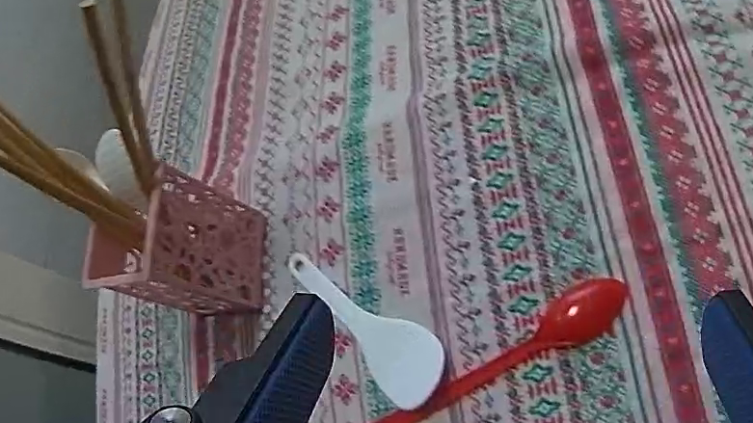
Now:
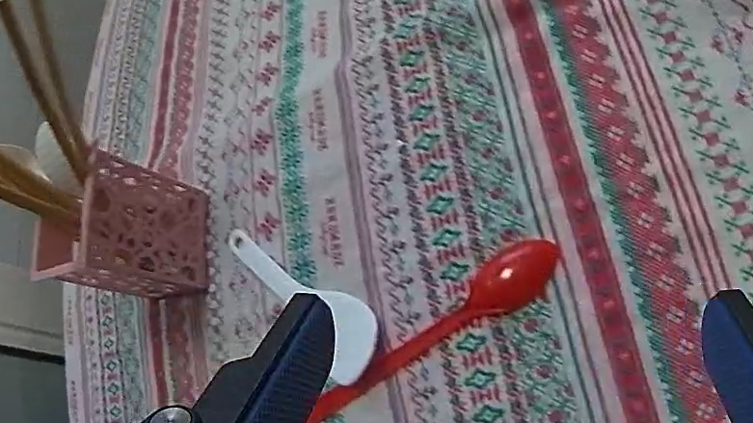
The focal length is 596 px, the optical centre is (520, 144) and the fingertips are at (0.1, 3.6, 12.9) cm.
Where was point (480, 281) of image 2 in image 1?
[550, 316]
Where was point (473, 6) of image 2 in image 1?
[549, 53]
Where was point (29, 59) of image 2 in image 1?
[108, 66]
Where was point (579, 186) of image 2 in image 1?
[648, 230]
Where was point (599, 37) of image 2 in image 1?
[669, 91]
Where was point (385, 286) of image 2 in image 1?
[452, 317]
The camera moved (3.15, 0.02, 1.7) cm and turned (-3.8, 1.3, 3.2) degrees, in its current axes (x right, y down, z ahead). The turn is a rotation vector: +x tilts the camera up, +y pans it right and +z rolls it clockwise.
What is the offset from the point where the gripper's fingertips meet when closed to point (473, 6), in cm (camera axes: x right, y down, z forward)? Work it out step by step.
Match in image 1: (549, 53)
Lens distortion: small
Without the rotation = (549, 53) rotated by (3.8, -1.3, -3.2) degrees = (529, 11)
Disparity in x = 529 - 473 = 56 px
Pixels from centre = 529 - 520 = 9 px
Depth = (focal length * move right - pixels from centre * move ahead) / disparity = (596 * 3.15 - 9 * 1.7) / 56 = (1877.4 - 15.3) / 56 = 1862.1 / 56 = 33.3 cm
Right of the camera = (x - centre x) * depth / focal length = (473 - 520) * 33.3 / 596 = -2.6 cm
Down from the camera = (y - centre y) * depth / focal length = (6 - 144) * 33.3 / 596 = -7.7 cm
Offset = (right, down, depth) - fingertips = (-2.6, -7.7, 33.3) - (0.1, 3.6, 12.9) = (-2.7, -11.3, 20.4) cm
Between the fingers? no
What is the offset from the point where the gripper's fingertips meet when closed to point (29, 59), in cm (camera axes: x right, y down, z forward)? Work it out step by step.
Match in image 1: (108, 66)
Lens distortion: too large to triangulate
Depth ~ 21.6 cm
Right of the camera ~ -24.1 cm
Down from the camera ~ -4.2 cm
Offset = (right, down, depth) - fingertips = (-24.1, -4.2, 21.6) - (0.1, 3.6, 12.9) = (-24.2, -7.8, 8.7) cm
Between the fingers? no
